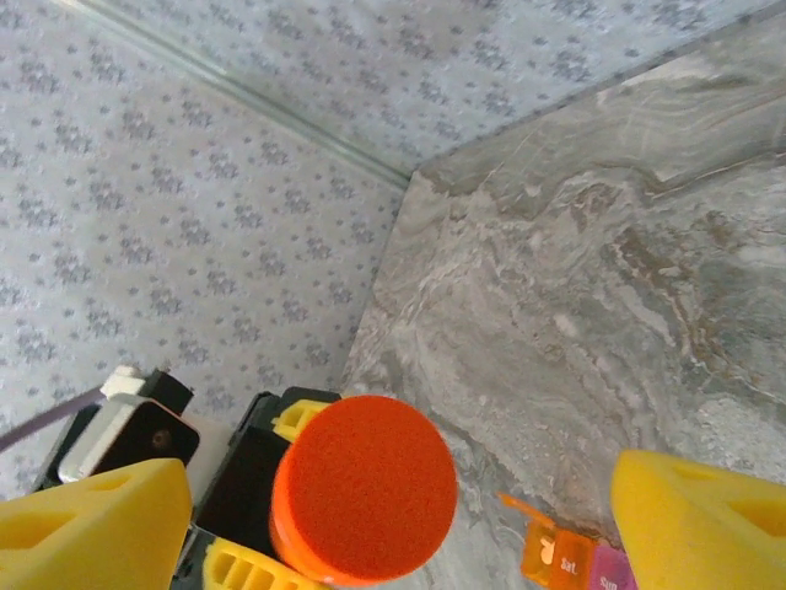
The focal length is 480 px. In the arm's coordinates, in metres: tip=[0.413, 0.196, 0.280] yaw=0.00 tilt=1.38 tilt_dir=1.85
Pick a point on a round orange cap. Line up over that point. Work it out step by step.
Round orange cap: at (365, 486)
Where the gripper would land: right of the image
Error right in the image ~ -0.035 m
Error up in the image ~ 0.014 m
Image right, in the arm's axes = (cos(yaw), sin(yaw)) = (cos(0.00), sin(0.00)) = (1.000, 0.000)
Image up, in the arm's axes = (-sin(yaw), cos(yaw)) = (0.000, 1.000)
Move = error right * image right + error up * image up = -0.035 * (1.000, 0.000) + 0.014 * (0.000, 1.000) = (-0.035, 0.014) m
Goal = tip + move = (0.413, 0.196) + (-0.035, 0.014) = (0.378, 0.210) m
Distance to move = sqrt((-0.035)**2 + 0.014**2) = 0.038 m
Lined up already (within 0.02 m)? 0.038 >= 0.02, so no
